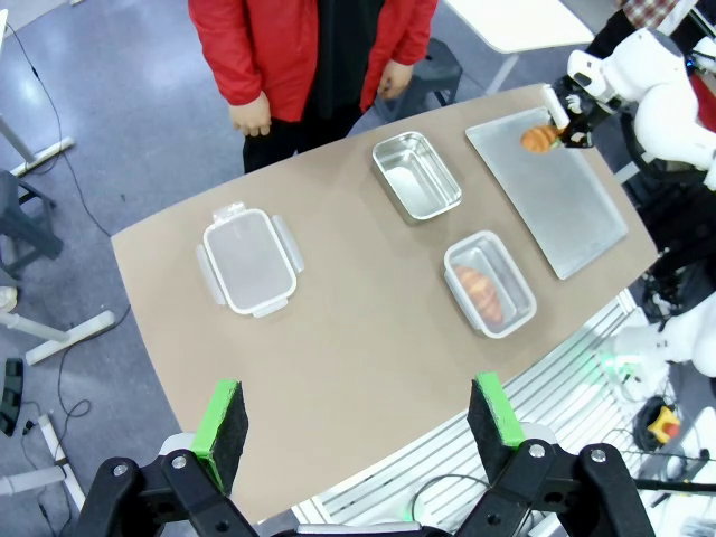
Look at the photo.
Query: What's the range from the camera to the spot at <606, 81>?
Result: It's roughly 52.1 cm from the lens.
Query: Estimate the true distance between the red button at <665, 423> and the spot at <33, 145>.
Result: That's roughly 294.6 cm.
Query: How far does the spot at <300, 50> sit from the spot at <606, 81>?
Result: That's roughly 52.8 cm.
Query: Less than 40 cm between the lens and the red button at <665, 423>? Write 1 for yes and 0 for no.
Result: 0
